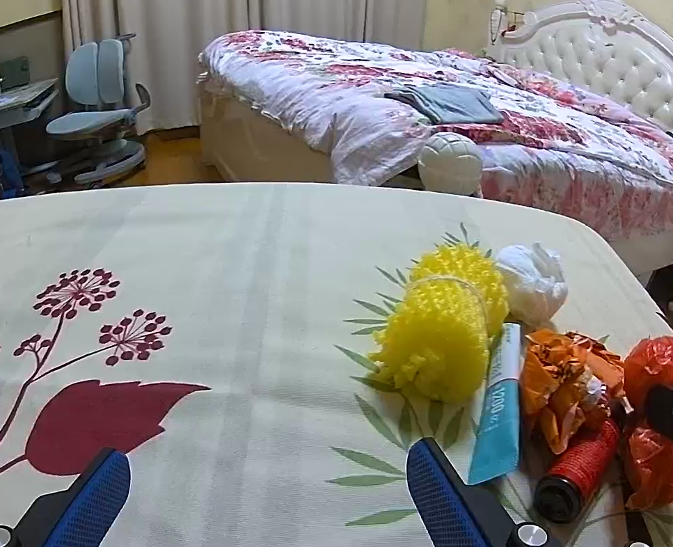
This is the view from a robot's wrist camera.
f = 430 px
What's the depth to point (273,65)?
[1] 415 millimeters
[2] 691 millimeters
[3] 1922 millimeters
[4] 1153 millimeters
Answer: 4
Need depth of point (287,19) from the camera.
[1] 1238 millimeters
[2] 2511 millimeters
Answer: 2
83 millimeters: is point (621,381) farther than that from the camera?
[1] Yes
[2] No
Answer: 1
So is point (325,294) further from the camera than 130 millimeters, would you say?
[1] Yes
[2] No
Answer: 1
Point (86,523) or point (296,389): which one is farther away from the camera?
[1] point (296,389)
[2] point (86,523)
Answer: 1
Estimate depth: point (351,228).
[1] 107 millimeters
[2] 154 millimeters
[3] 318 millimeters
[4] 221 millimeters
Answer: 3
